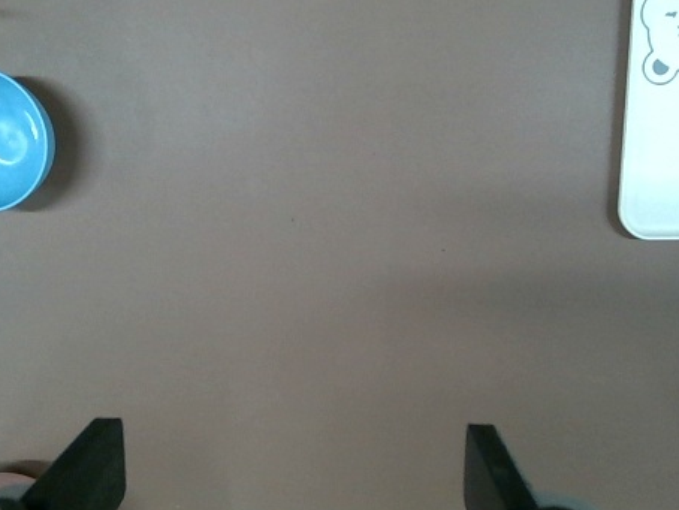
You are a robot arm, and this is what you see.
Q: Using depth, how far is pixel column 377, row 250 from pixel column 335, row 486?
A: 27.0 cm
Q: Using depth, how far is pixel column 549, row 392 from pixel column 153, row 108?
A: 51.1 cm
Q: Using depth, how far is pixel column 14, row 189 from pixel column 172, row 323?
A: 20.7 cm
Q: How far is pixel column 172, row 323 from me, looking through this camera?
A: 61.4 cm
